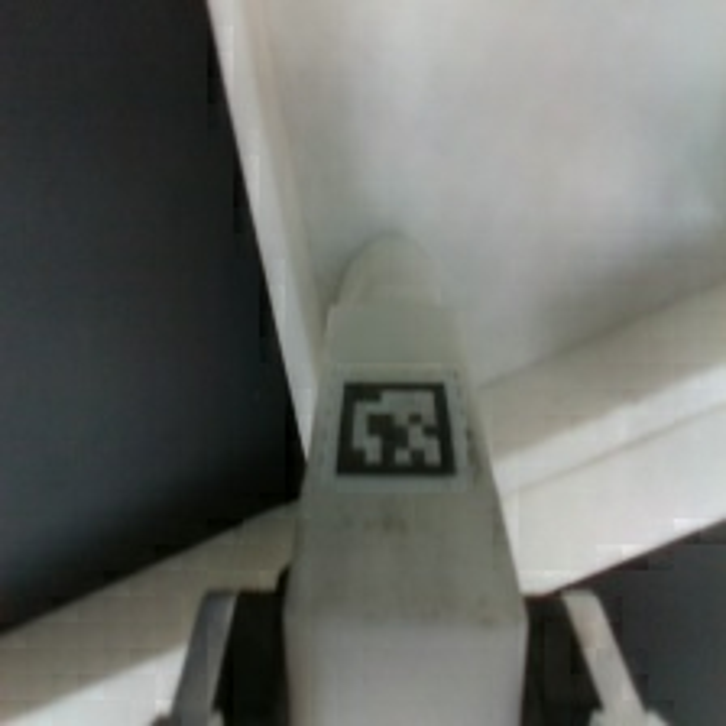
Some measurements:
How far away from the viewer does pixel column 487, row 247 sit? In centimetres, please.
15.0
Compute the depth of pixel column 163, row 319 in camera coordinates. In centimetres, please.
15.7
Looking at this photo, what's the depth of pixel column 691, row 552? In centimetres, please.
17.7
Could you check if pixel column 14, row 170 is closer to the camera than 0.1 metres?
No.
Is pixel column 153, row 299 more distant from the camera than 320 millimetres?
No.
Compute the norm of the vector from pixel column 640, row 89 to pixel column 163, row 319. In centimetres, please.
14.2
